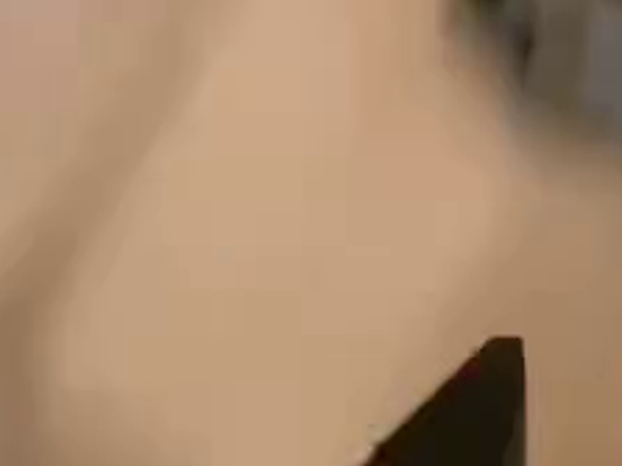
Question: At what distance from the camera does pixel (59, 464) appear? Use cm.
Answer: The depth is 27.7 cm.

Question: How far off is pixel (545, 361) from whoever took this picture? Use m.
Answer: 0.259 m from the camera.

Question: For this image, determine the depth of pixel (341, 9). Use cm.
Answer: Around 26.7 cm.

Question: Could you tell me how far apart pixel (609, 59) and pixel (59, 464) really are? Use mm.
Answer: Best guess: 198 mm.

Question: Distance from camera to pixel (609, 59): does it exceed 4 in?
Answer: yes

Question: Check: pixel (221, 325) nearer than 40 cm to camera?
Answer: yes

